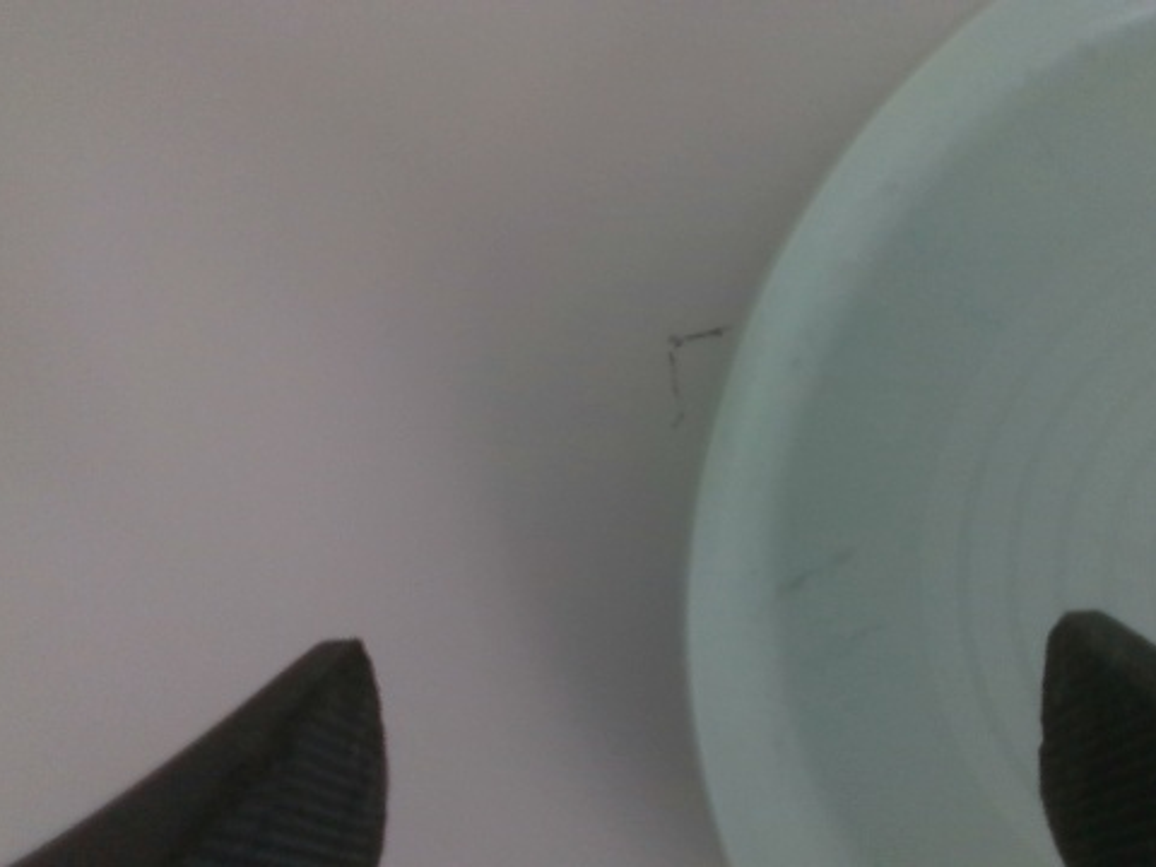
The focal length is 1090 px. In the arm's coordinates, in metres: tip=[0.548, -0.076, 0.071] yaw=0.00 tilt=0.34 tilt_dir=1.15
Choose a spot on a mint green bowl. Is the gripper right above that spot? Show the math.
Mint green bowl: at (1087, 400)
Spot straight below the gripper: (665, 619)
Offset right in the picture ≈ 0.068 m
Offset up in the picture ≈ 0.031 m
Picture right, in the arm's axes = (cos(yaw), sin(yaw)) = (cos(0.00), sin(0.00)) = (1.000, 0.000)
Picture up, in the arm's axes = (-sin(yaw), cos(yaw)) = (0.000, 1.000)
Move = offset right × picture right + offset up × picture up = 0.068 × (1.000, 0.000) + 0.031 × (0.000, 1.000) = (0.068, 0.031) m
Target = tip + move = (0.548, -0.076) + (0.068, 0.031) = (0.616, -0.045) m
Length of the move = √(0.068² + 0.031²) = 0.075 m
Lined up (within 0.02 m)? 0.075 ≥ 0.02, so no
